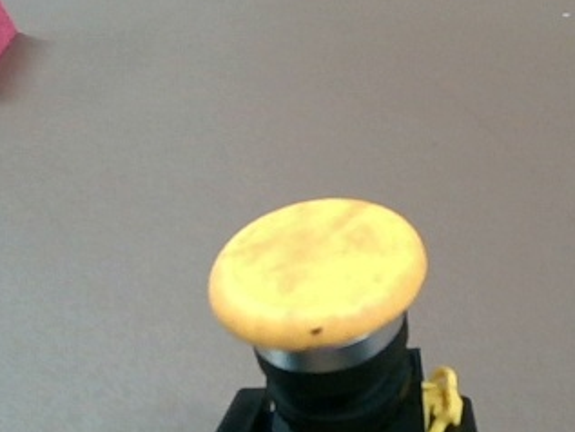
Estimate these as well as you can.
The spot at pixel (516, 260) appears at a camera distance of 22.7 centimeters.
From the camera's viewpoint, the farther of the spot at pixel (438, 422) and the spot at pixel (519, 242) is the spot at pixel (519, 242).
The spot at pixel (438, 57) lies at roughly 32.4 centimeters from the camera.
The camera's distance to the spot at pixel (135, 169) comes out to 32.0 centimeters.
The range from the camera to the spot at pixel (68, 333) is 26.1 centimeters.
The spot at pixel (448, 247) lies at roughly 23.9 centimeters from the camera.
